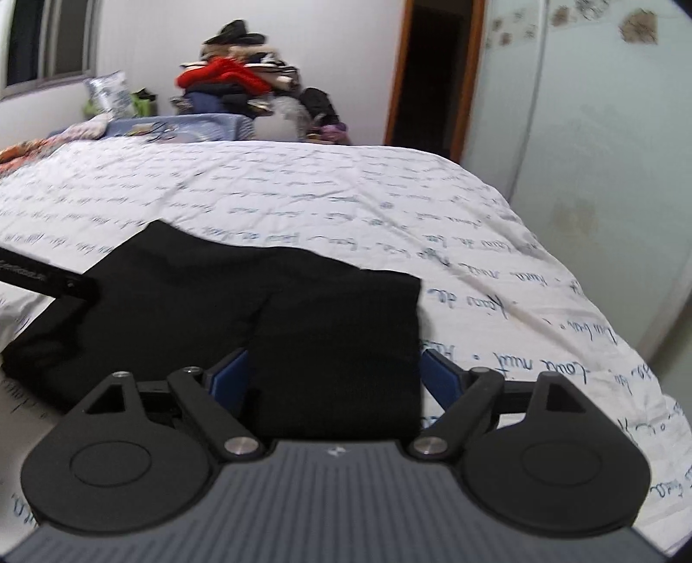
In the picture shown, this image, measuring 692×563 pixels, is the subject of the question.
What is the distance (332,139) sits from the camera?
2411mm

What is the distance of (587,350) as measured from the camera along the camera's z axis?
22.1 centimetres

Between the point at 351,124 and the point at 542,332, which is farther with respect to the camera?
the point at 351,124

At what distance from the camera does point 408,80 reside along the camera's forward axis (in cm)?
260.6

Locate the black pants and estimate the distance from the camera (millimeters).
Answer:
(241, 312), 214 millimeters

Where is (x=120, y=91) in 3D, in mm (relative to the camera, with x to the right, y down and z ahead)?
(-1856, -1595, 1944)

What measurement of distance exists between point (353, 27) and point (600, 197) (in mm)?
2575

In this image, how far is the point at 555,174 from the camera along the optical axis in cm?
68.8

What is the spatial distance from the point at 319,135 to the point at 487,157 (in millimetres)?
1540

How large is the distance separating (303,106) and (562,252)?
87.44 inches

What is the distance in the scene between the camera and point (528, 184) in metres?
0.846

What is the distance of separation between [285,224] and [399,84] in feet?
8.729

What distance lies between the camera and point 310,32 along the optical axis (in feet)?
7.061

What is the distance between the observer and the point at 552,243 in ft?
2.289

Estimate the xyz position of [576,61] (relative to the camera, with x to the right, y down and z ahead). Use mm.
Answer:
(619, -565, 519)

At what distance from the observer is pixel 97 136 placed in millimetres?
1185

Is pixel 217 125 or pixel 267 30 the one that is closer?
pixel 217 125

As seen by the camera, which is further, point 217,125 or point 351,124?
point 351,124
